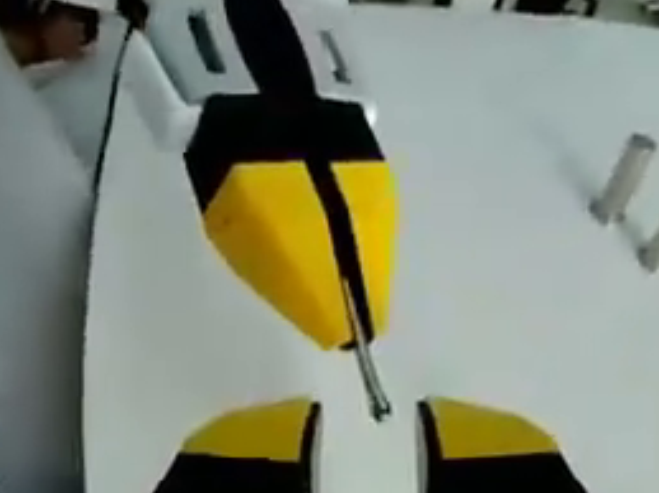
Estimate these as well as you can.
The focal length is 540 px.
**Question:** Okay, how far behind the point at column 543, row 265 does the point at column 555, row 110 sit (millimeters)? Answer in JSON.
**Answer:** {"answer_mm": 132}

**Question:** Which sits in front relative to the camera, the point at column 520, row 306 or the point at column 657, row 133? Answer in JSON.
**Answer:** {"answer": "point at column 520, row 306"}

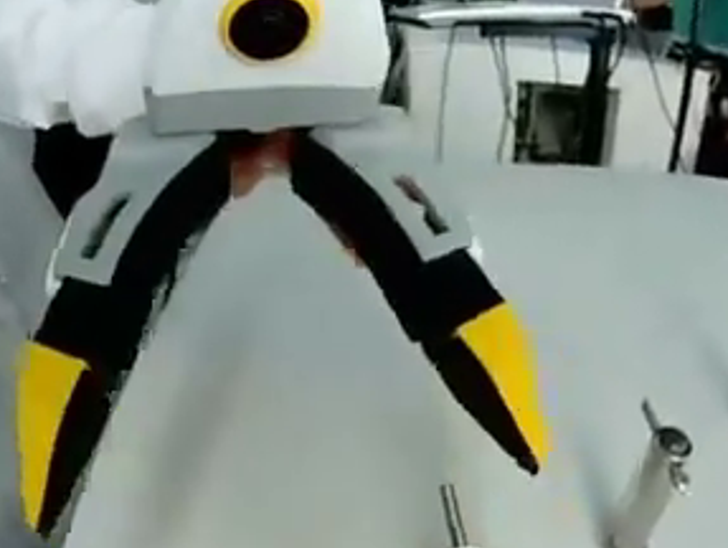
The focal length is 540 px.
**Question:** Okay, how far behind the point at column 676, row 447 does the point at column 216, row 189 sit (millimeters)? Answer in JSON.
**Answer:** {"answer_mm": 50}

**Question:** Which sits in front relative to the camera, the point at column 589, row 87 or the point at column 163, row 82? Answer in JSON.
**Answer:** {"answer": "point at column 163, row 82"}

